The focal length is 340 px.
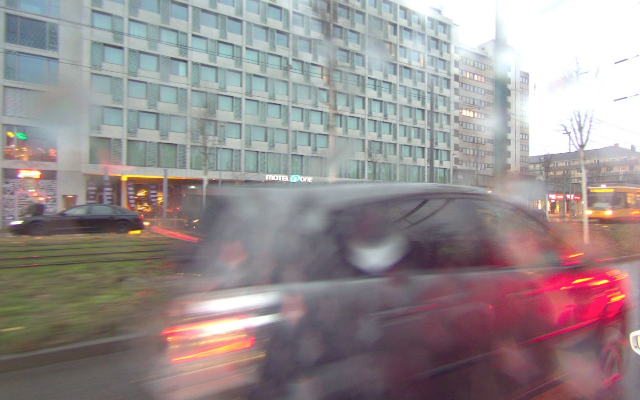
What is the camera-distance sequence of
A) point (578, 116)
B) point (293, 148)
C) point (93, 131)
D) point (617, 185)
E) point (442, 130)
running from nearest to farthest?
point (578, 116)
point (617, 185)
point (93, 131)
point (293, 148)
point (442, 130)

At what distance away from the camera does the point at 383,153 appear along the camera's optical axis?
1909 inches

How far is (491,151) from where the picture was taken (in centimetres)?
874

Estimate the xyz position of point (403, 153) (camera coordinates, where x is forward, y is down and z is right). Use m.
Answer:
(50.27, -6.60, 12.35)

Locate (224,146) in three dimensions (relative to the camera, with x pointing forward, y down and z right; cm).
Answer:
(3723, -567, -1053)

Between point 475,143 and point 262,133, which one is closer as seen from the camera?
point 475,143

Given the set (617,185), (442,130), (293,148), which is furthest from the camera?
(442,130)

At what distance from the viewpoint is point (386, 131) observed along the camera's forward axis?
161 feet

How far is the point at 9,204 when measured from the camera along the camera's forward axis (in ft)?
97.1

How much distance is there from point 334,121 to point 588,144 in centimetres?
996

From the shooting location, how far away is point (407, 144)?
2012 inches

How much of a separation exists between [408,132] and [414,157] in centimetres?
363

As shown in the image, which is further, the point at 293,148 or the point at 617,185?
the point at 293,148

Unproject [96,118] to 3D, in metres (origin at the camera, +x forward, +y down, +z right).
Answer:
(31.10, -7.20, -20.56)

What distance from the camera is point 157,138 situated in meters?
33.6

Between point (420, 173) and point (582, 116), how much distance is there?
136ft

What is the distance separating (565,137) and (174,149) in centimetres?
3287

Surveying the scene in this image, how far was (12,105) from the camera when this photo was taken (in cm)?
2973

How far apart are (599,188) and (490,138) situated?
1114 inches

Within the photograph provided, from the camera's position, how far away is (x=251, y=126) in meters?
38.7

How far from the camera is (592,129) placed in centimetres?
1139

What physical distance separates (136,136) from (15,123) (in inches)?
381

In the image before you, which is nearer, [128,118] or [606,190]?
[606,190]
